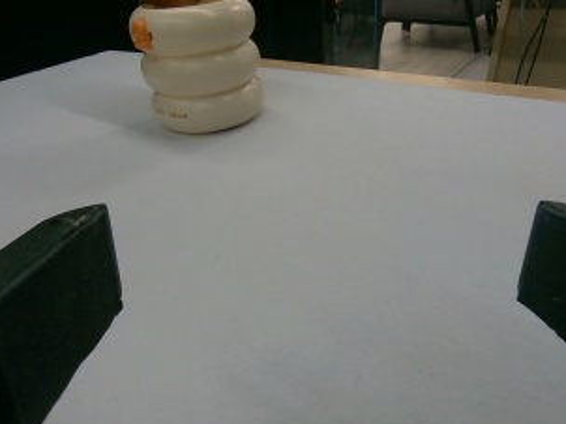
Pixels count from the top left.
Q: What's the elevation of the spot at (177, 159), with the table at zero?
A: It's 0.0cm up.
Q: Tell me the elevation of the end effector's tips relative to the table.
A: The tips are 6.9cm up.
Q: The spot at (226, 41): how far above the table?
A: Its height is 7.2cm.
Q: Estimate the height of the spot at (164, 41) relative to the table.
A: Its height is 7.9cm.
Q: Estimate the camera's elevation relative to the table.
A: It's 14.1cm up.
